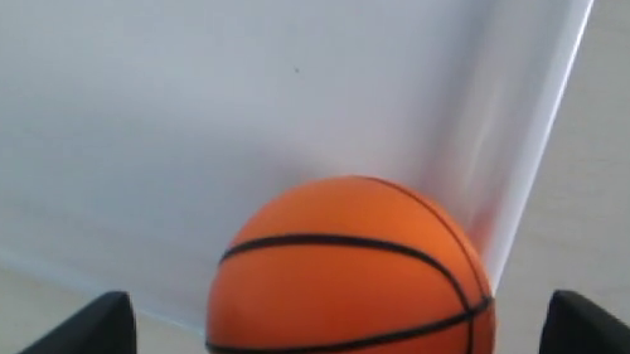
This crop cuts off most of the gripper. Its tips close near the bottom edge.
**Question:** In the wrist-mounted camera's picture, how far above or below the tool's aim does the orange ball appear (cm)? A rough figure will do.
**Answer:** Go 1 centimeter up.

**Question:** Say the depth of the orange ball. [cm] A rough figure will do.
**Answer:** About 11 centimeters.

